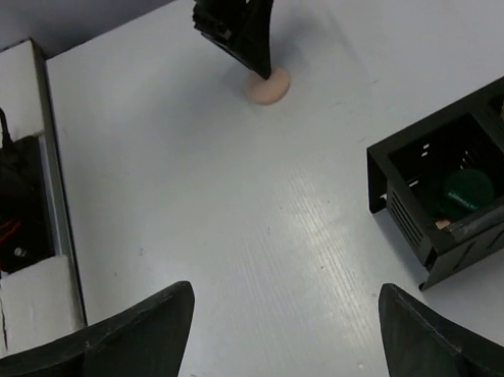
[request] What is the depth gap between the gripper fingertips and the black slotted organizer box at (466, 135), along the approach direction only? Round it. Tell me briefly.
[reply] 21 cm along the approach axis.
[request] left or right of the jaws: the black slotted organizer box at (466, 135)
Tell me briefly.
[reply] Right, that's it.
